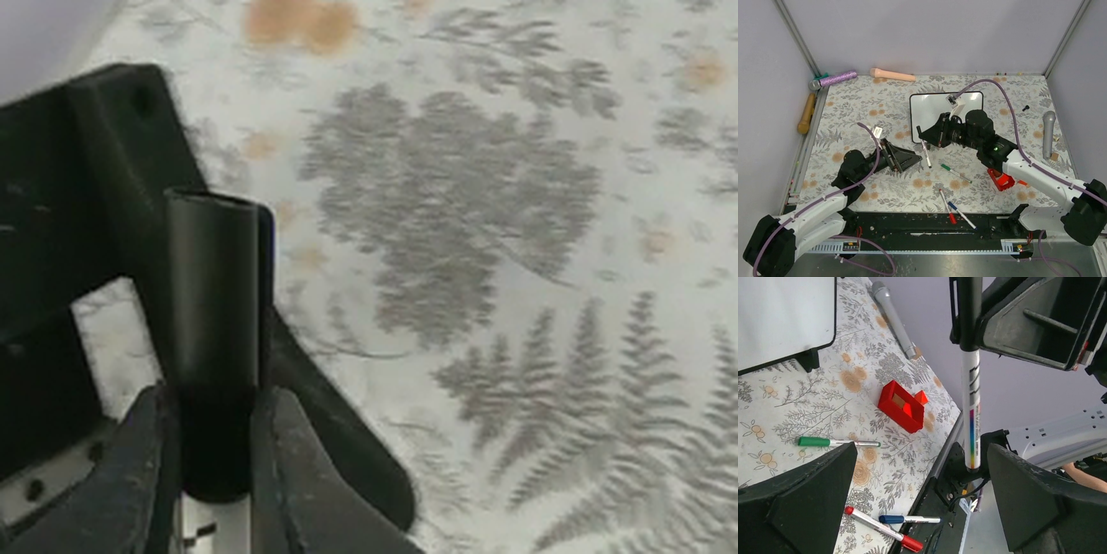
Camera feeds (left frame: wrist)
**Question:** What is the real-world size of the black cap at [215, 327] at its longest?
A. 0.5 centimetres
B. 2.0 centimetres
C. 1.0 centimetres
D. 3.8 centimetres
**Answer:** D

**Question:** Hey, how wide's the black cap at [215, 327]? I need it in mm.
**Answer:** 12 millimetres

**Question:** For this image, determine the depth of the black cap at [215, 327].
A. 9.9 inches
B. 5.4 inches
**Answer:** B

